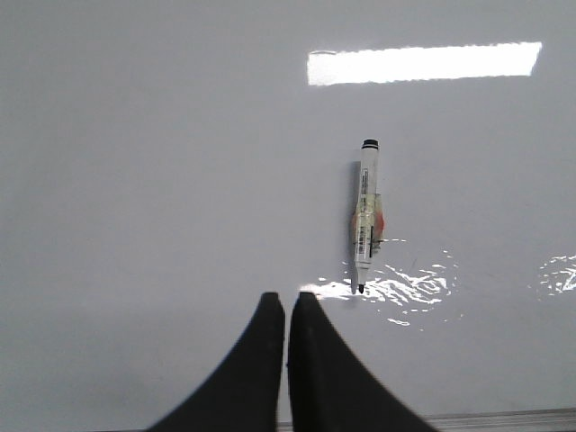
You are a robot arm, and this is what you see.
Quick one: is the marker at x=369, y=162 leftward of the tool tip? No.
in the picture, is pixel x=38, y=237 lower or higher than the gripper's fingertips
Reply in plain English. Pixel x=38, y=237 is higher in the picture.
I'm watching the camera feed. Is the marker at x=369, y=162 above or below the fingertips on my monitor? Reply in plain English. In the shot, the marker at x=369, y=162 is above the fingertips.
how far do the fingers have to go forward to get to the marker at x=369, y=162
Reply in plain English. The forward distance from the fingertips along the tool axis to the marker at x=369, y=162 is 286mm.
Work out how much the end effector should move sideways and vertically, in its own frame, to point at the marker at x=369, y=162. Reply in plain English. To line the gripper up with the marker at x=369, y=162 in its own frame, it should move 77mm right and 38mm down.
